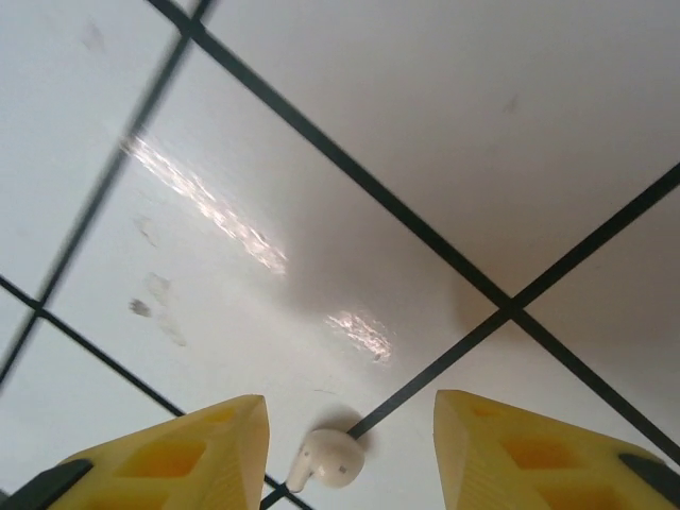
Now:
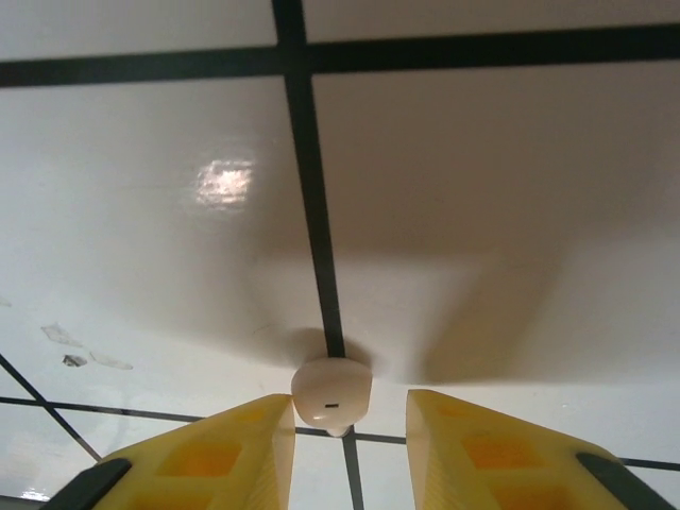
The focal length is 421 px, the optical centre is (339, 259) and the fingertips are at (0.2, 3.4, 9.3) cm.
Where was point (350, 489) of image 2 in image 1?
out of view
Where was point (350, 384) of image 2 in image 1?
[352, 458]
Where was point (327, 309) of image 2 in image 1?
[377, 412]
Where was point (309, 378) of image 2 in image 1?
[331, 441]
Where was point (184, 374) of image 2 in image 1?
[220, 378]
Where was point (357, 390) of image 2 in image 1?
[355, 468]
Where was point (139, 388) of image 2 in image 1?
[175, 369]
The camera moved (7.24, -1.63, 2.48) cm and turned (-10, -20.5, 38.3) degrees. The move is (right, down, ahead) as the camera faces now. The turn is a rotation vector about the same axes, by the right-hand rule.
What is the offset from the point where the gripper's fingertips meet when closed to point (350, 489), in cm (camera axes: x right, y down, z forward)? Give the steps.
Same point in image 1: out of view, so can't triangulate
Estimated depth ≈ 14.5 cm
Right of the camera = (x - centre x) × depth / focal length = (350 - 339) × 14.5 / 421 = 0.4 cm
Down from the camera = (y - centre y) × depth / focal length = (489 - 259) × 14.5 / 421 = 7.9 cm
Offset = (right, down, depth) - fingertips = (0.4, 7.9, 14.5) - (0.2, 3.4, 9.3) = (0.2, 4.5, 5.2) cm
If I closed now, would that point be between the fingertips? no
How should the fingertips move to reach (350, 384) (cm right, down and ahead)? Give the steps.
Same point in image 1: (352, 458)
Lens distortion: small
With the camera's turn undone = (352, 458) rotated by (10, 20.5, -38.3) degrees = (605, 294)
Shift in x = 605 - 350 = 255 px
Pixels from centre = 605 - 339 = 266 px
Depth = (focal length × move right - pixels from centre × move ahead) / shift = (421 × 7.24 - 266 × 2.48) / 255 = (3048.04 - 659.68) / 255 = 2388.36 / 255 = 9.4 cm
Right of the camera = (x - centre x) × depth / focal length = (350 - 339) × 9.4 / 421 = 0.2 cm
Down from the camera = (y - centre y) × depth / focal length = (384 - 259) × 9.4 / 421 = 2.8 cm
Offset = (right, down, depth) - fingertips = (0.2, 2.8, 9.4) - (0.2, 3.4, 9.3) = (0.0, -0.6, 0.1) cm
If I closed now, would that point be between the fingertips? yes
